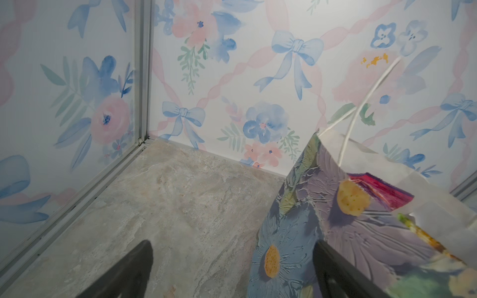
Prompt: In this image, is the pink snack seen at 379,191 less than 130 millimeters from the tips of the fingers? Yes or no?
Response: no

Prompt: How far would the fingers have to move in a straight line to touch the paper bag seen at 348,232?
Response: 94 millimeters

